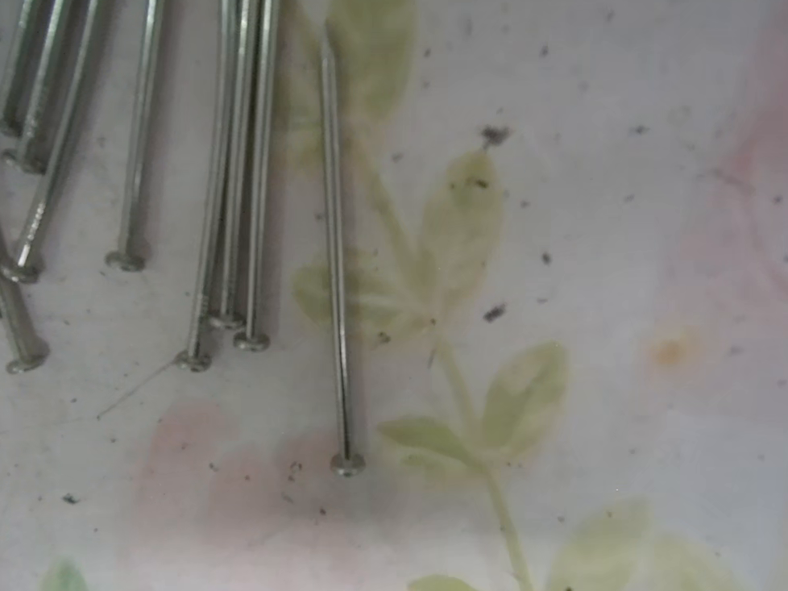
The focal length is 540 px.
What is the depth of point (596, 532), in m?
0.113
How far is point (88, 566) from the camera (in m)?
0.130
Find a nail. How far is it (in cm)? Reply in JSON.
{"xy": [347, 463], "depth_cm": 11.2}
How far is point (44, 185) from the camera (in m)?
0.099
